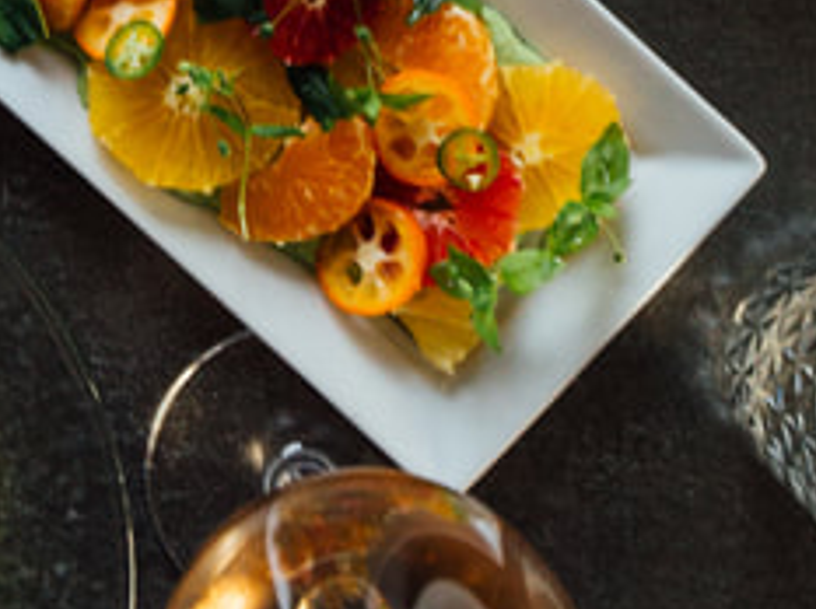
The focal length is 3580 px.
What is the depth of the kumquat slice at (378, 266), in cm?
97.2
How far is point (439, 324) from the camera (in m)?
0.97
